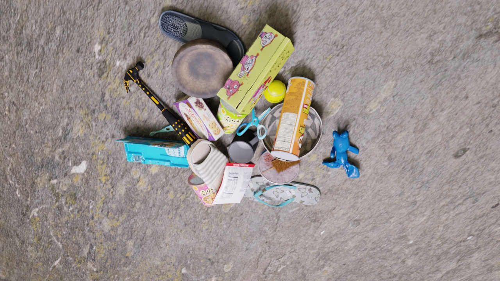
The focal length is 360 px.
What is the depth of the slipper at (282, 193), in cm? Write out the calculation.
Edge pixels: (248, 187), (318, 200)
Actual span parallel to the image plane ≈ 23.7 cm
Span in the image = √((318 - 248)² + (200 - 187)²) = 71 px
Distance from the camera = focal length · actual span / span in the image = 360 · 23.7 / 71 = 120.2 cm
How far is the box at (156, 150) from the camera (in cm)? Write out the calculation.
Edge pixels: (116, 141), (188, 148)
Actual span parallel to the image plane ≈ 24.2 cm
Span in the image = √((188 - 116)² + (148 - 141)²) = 72 px
Distance from the camera = focal length · actual span / span in the image = 360 · 24.2 / 72 = 121.0 cm
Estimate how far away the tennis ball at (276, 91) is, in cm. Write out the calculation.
Edge pixels: (283, 83), (268, 101)
Actual span parallel to the image plane ≈ 6.8 cm
Span in the image = √((283 - 268)² + (101 - 83)²) = 23 px
Distance from the camera = focal length · actual span / span in the image = 360 · 6.8 / 23 = 106.4 cm
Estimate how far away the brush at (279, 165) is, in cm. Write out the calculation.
Edge pixels: (262, 172), (300, 160)
Actual span parallel to the image plane ≈ 12.3 cm
Span in the image = √((300 - 262)² + (172 - 160)²) = 40 px
Distance from the camera = focal length · actual span / span in the image = 360 · 12.3 / 40 = 110.7 cm
